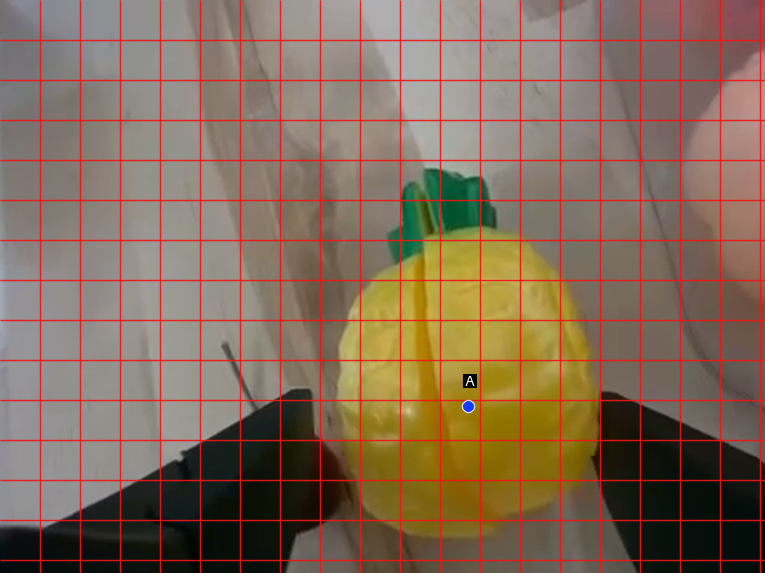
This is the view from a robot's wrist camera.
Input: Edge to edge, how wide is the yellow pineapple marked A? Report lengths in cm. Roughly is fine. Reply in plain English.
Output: The real-world width of the yellow pineapple marked A is close to 4 cm.
